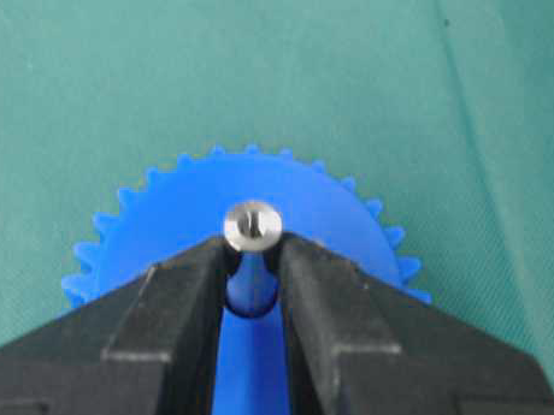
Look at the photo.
| the surface at (507, 245) depth from viewpoint (centimetres) | 24.3 |
| the surface at (343, 55) depth estimate (centimetres) | 27.1 |
| the surface at (25, 387) camera range (centimetres) | 7.9 |
| the surface at (154, 207) camera range (centimetres) | 18.8 |
| est. distance the surface at (302, 187) to the surface at (507, 245) (centimetres) | 8.3 |
